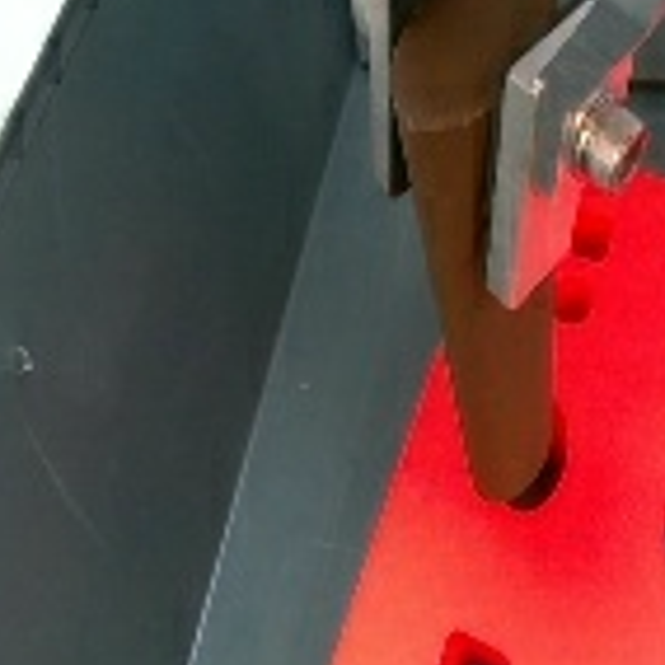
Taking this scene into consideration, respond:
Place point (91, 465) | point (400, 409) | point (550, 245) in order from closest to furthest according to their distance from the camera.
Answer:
point (550, 245) < point (91, 465) < point (400, 409)

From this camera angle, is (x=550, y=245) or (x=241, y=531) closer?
(x=550, y=245)

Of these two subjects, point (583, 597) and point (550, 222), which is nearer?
point (550, 222)

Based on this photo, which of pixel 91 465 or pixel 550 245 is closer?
pixel 550 245

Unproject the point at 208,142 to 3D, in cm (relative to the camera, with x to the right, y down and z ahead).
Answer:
(-5.7, -6.7, 35.5)

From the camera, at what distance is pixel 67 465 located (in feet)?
0.972

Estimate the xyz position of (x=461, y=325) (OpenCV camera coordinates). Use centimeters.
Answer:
(2.8, -0.1, 15.7)

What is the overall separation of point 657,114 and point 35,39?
31.8 centimetres

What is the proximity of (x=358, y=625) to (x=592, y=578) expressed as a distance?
0.284ft

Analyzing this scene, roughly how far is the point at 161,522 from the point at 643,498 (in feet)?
0.665

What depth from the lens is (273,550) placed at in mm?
347

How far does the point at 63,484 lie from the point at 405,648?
139mm

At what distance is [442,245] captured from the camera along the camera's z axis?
13.7 centimetres

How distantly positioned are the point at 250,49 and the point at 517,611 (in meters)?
0.243

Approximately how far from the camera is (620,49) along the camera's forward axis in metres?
0.100

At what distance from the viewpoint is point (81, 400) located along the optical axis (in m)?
0.302

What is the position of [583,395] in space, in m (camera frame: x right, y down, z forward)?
(0.098, 0.019, 0.277)

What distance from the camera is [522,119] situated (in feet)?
0.352

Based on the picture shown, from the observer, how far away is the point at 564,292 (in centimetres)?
30.5

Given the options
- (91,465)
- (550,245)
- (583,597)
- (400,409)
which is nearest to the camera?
(550,245)

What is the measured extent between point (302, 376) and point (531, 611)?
0.161m

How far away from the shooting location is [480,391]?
7.01 inches

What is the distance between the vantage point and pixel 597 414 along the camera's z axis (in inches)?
10.75
